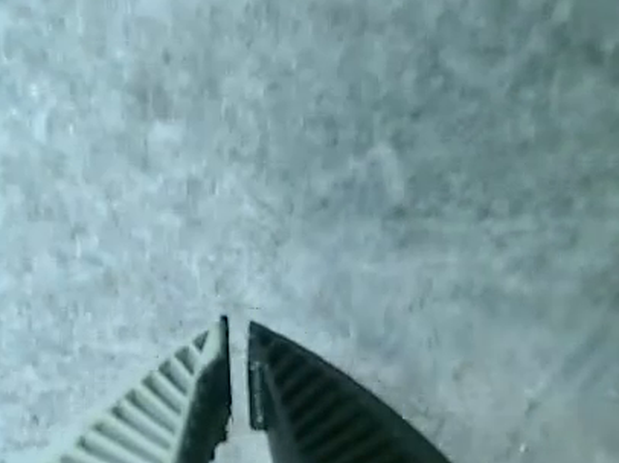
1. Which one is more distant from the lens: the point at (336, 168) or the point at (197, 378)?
The point at (336, 168)
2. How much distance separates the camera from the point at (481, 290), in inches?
6.4 inches
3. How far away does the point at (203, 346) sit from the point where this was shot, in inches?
4.9 inches
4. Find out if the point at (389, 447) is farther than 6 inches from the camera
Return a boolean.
False
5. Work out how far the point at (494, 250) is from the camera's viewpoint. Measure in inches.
6.3 inches
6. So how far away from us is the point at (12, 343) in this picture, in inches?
6.7 inches
